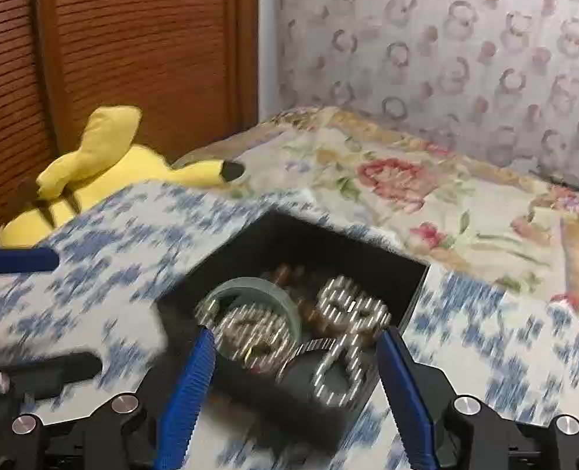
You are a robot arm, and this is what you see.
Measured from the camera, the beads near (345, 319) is 0.8 ft away.
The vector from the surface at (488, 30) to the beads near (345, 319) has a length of 6.3 ft.
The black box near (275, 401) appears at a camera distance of 0.6 ft.
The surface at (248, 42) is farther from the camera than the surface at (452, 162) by 0.7 ft.
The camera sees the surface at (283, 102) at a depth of 7.4 ft.
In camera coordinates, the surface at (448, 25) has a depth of 5.0 ft.
